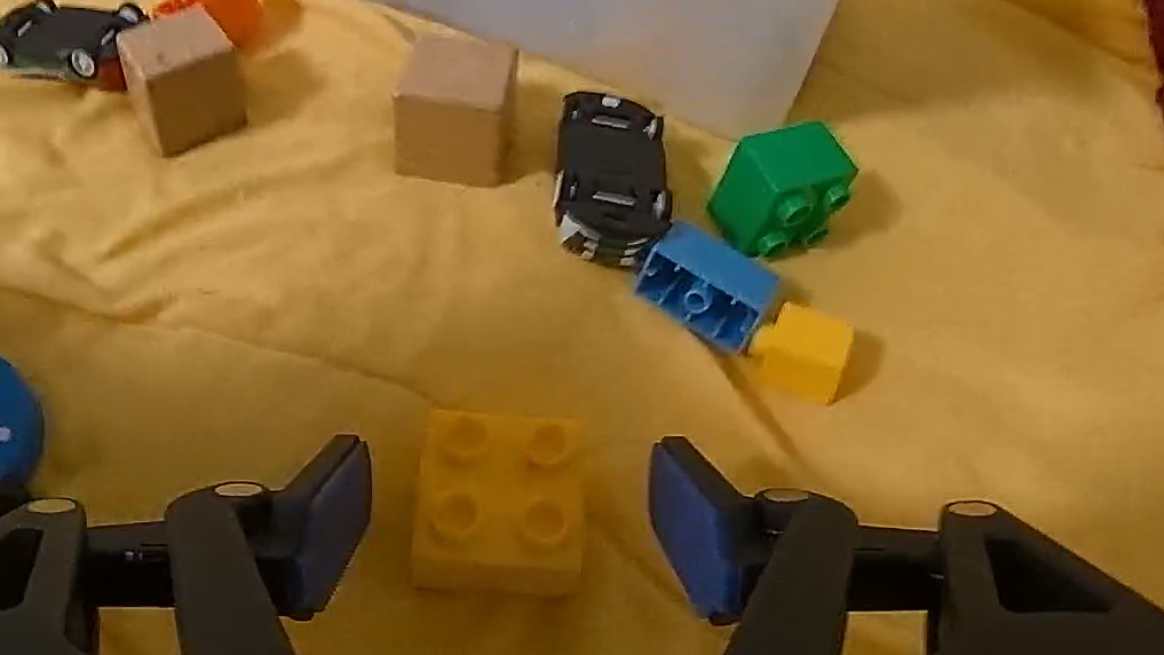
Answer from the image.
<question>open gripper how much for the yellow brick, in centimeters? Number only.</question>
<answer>3.3</answer>
